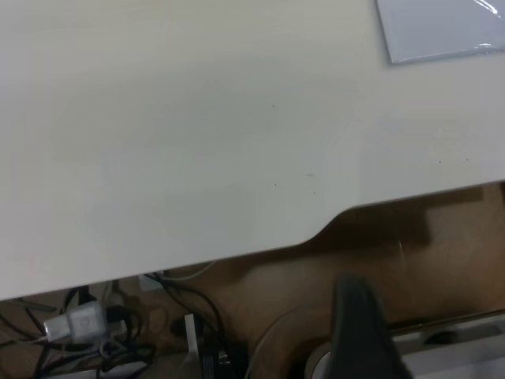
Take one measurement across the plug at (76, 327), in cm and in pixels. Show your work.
Real size ~ 8.0 cm
Endpoints: (69, 310), (82, 341)
Size in the image = sqrt((82 - 69)**2 + (341 - 310)**2) = 34 px
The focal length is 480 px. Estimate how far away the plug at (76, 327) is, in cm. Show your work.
Distance from the camera = focal length * real size / size in the image = 480 * 8.0 / 34 = 112.9 cm
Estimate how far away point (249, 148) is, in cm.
45.1
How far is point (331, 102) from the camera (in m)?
0.462
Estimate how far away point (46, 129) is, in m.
0.446
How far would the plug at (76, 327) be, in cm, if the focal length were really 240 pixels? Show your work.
Distance from the camera = focal length * real size / size in the image = 240 * 8.0 / 34 = 56.5 cm
